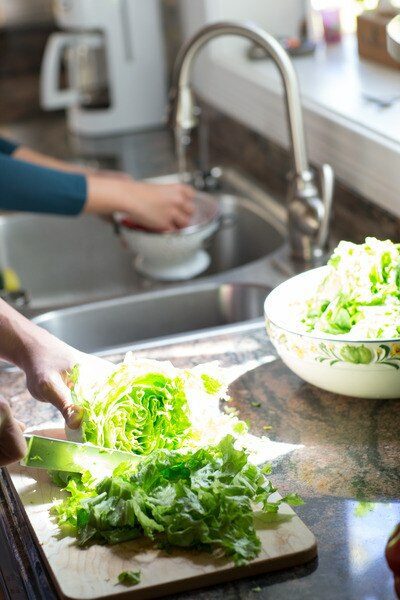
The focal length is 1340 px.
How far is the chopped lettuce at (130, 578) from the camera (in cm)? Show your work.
Opposite edges: (118, 578), (140, 578)
Physical span ≈ 2.3 cm
Apparent span = 140 − 118 = 22 px
Distance from the camera = focal length × physical span / apparent span = 1340 × 2.3 / 22 = 140.1 cm
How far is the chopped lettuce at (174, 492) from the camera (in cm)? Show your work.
Opposite edges: (66, 477), (298, 502)
Physical span ≈ 25.6 cm
Apparent span = √((298 − 66)² + (502 − 477)²) = 233 px
Distance from the camera = focal length × physical span / apparent span = 1340 × 25.6 / 233 = 147.2 cm
